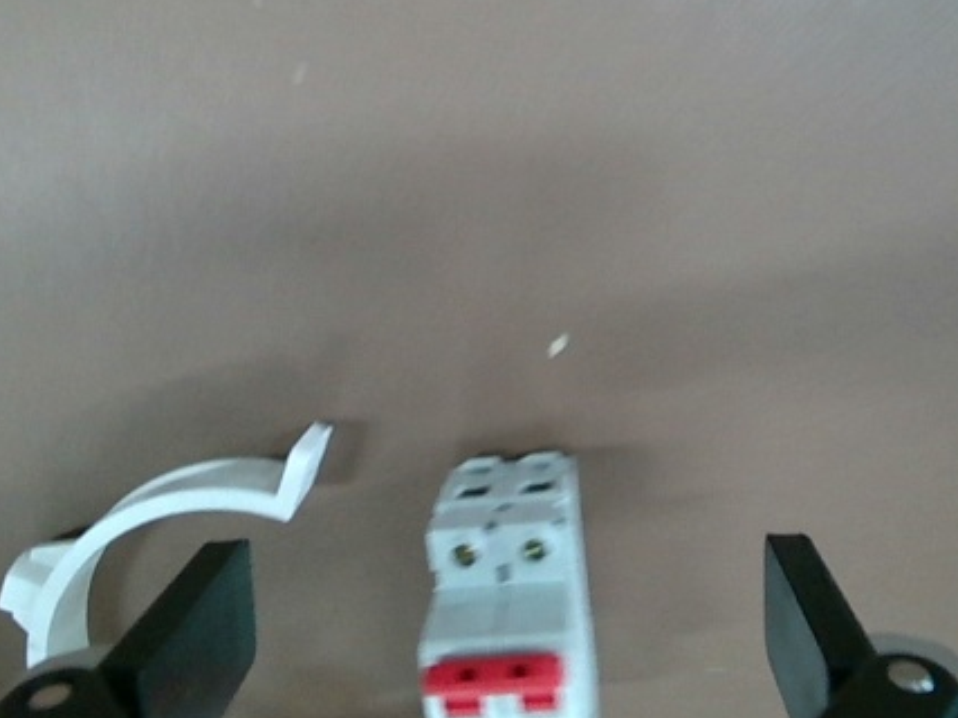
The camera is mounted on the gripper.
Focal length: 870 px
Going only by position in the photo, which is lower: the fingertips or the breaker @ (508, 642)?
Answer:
The breaker @ (508, 642).
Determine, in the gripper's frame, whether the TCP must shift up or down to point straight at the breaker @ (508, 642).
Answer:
Down.
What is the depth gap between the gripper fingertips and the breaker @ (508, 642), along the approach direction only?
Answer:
About 0.027 m.
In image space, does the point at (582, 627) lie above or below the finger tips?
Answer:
Below.
